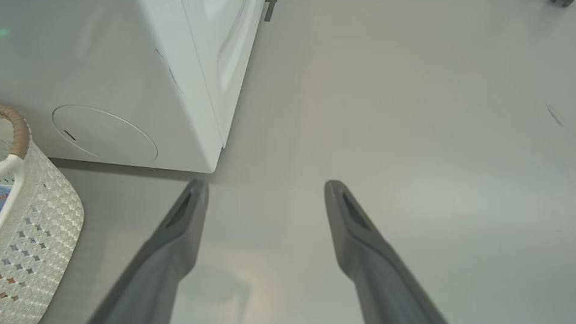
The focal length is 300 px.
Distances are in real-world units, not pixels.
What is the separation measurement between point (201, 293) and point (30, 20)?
269mm

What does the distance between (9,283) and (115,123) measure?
0.160 meters

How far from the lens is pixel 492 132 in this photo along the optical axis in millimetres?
417

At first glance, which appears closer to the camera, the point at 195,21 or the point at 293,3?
the point at 195,21

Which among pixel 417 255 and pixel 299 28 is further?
pixel 299 28

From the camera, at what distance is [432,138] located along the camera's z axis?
408 millimetres

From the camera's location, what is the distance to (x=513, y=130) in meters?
0.418

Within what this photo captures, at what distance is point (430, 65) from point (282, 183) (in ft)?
1.038

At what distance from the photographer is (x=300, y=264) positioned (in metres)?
0.312

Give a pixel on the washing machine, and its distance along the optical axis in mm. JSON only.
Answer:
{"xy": [194, 52], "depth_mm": 248}

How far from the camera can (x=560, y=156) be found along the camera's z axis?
1.301 feet

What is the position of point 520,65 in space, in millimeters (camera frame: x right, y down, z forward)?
(360, -150, 492)

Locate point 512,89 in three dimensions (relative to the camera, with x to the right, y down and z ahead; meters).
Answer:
(0.324, -0.105, 0.461)

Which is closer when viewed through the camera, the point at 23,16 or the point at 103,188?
the point at 23,16

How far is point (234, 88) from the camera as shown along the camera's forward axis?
38.9cm

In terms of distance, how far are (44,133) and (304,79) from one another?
13.86 inches

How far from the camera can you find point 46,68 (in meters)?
0.210

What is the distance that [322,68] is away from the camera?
1.585 ft
